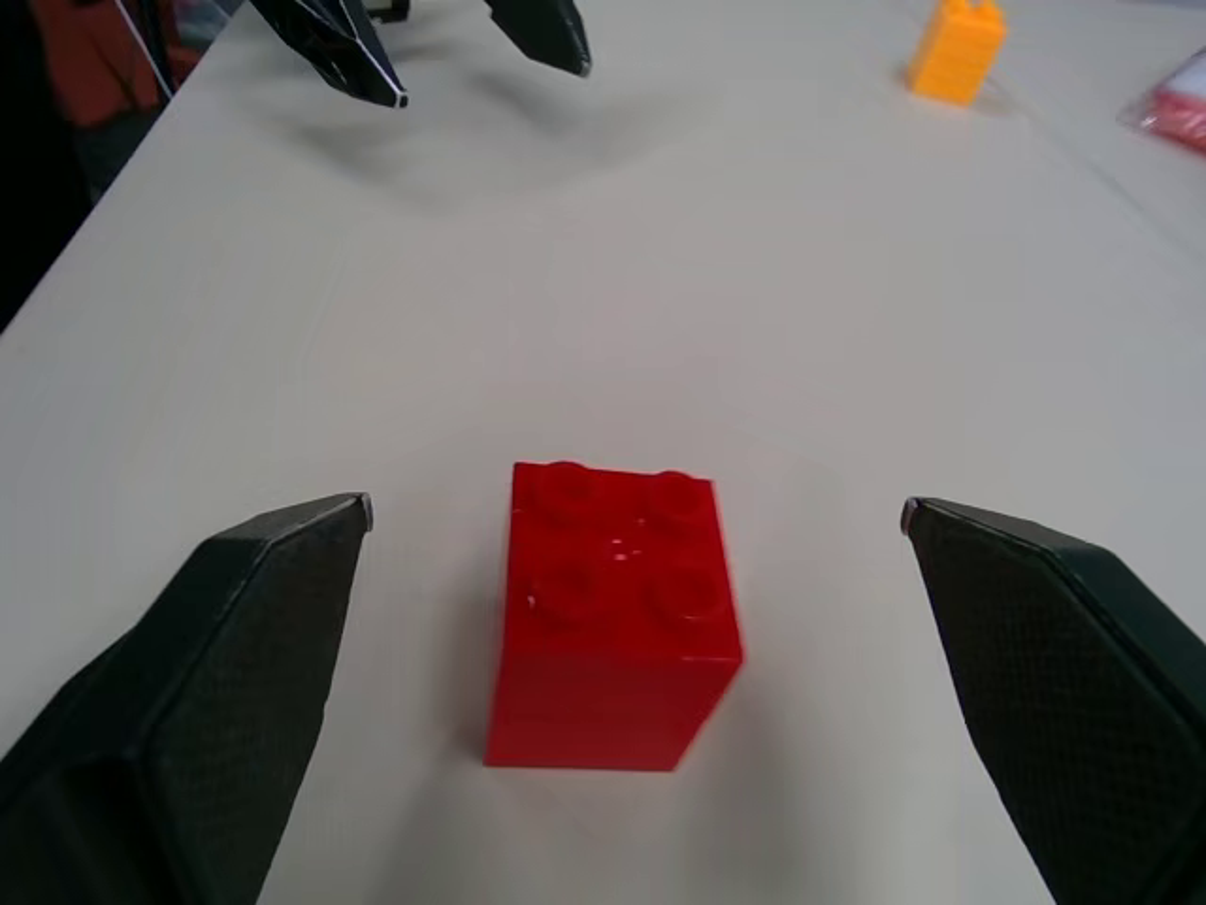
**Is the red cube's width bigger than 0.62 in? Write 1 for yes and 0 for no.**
1

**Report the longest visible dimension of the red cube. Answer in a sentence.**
The longest measurement of the red cube is around 1.9 in.

